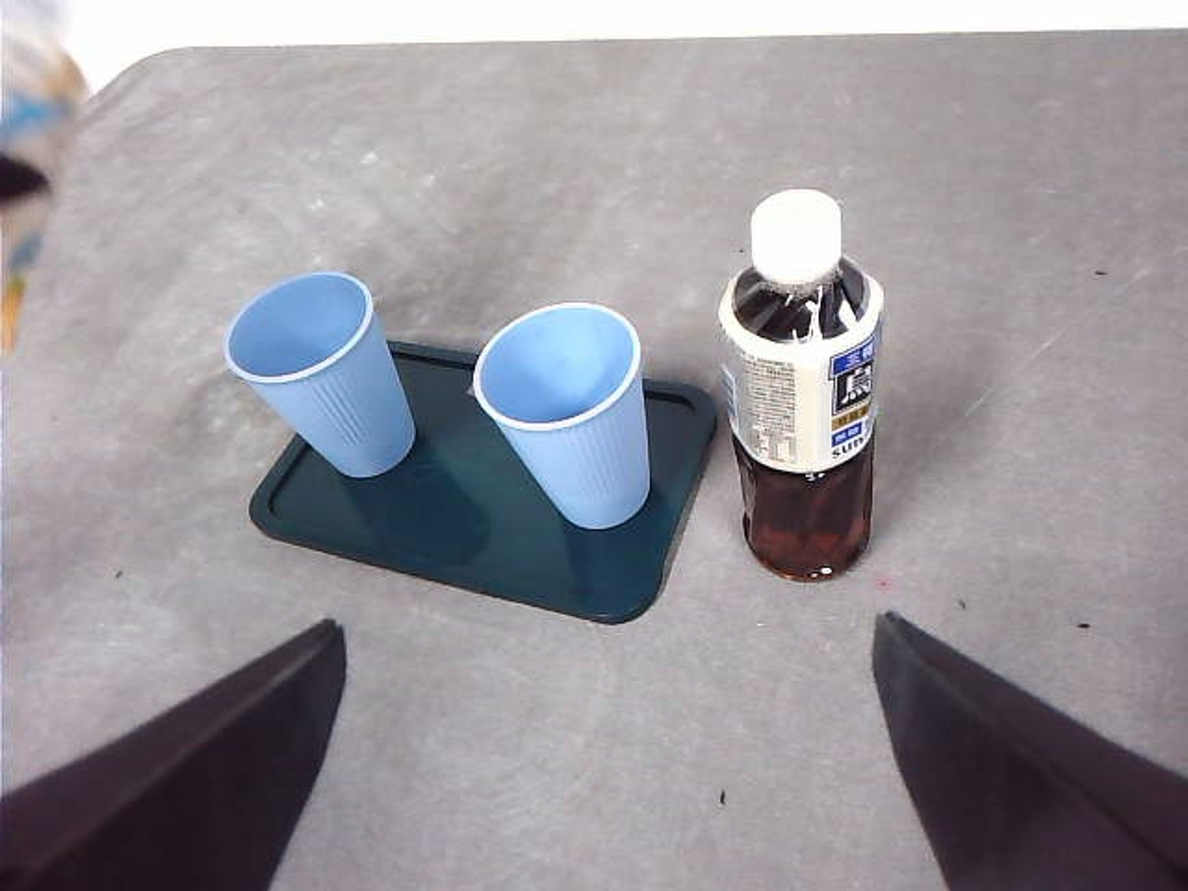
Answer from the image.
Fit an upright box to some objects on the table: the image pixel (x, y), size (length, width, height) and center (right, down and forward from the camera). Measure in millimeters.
- brown bottle: [800, 325]; [58, 39, 211]; [89, -6, 356] mm

